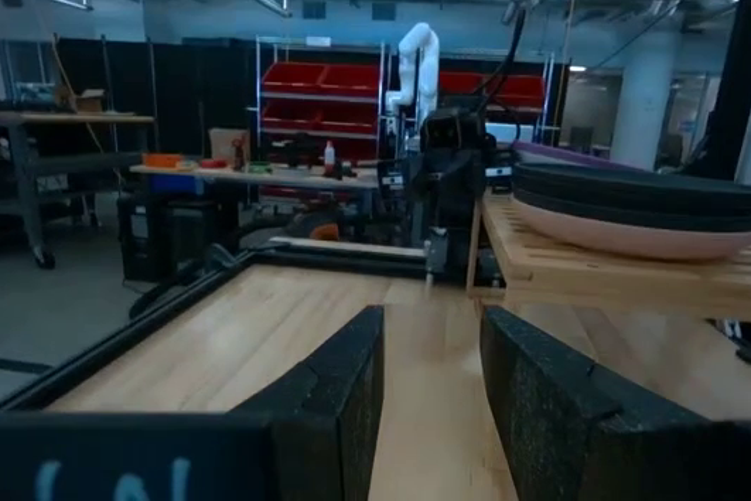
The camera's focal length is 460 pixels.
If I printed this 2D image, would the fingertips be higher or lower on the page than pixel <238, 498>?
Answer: higher
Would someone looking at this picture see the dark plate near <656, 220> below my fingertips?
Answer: no
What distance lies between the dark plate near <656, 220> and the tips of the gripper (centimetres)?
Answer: 26.0 cm
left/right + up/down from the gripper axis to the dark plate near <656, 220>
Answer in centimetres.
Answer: right by 16.4 cm and down by 3.0 cm
